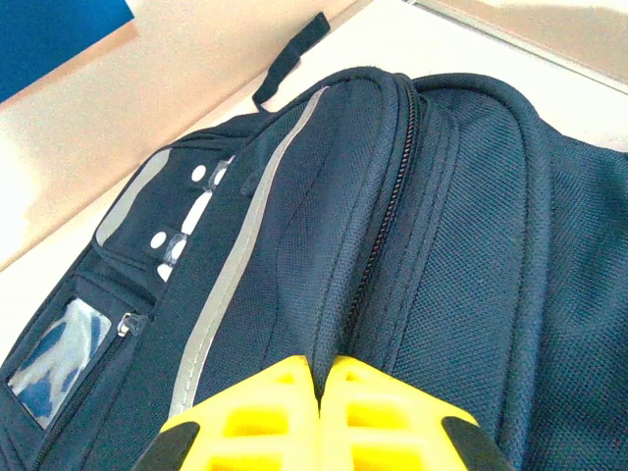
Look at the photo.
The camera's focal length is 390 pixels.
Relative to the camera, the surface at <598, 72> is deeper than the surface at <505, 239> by 36 centimeters.
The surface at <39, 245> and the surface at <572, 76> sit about 64 centimeters from each other.
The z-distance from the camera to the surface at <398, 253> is 10 centimeters.
